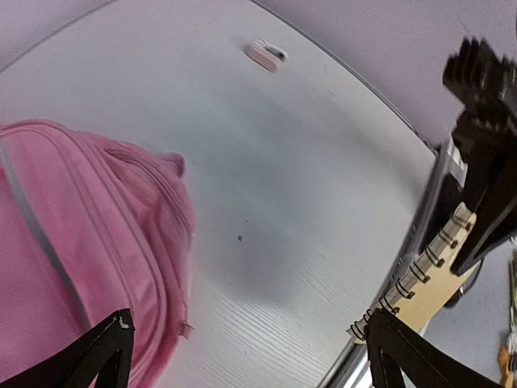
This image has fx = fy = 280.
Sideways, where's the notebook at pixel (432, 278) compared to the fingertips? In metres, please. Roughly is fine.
Right 0.10 metres.
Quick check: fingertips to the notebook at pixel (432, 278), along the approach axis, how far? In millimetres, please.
33 millimetres.
